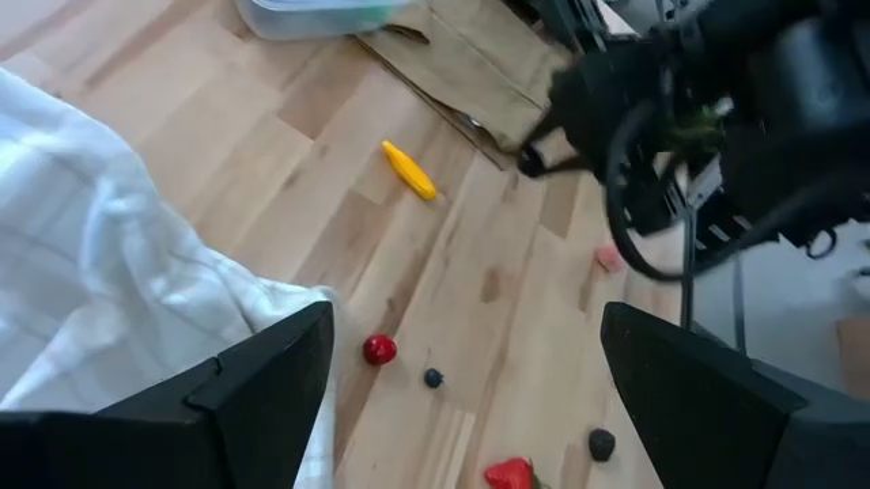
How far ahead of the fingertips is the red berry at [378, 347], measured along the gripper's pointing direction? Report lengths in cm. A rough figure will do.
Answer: About 17 cm.
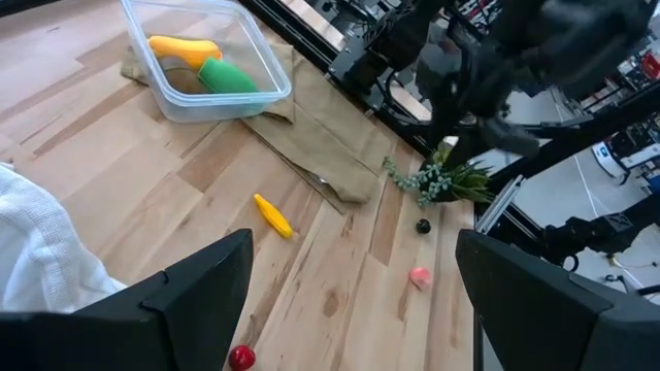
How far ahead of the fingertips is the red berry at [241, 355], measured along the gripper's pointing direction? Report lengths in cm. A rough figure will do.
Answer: About 14 cm.
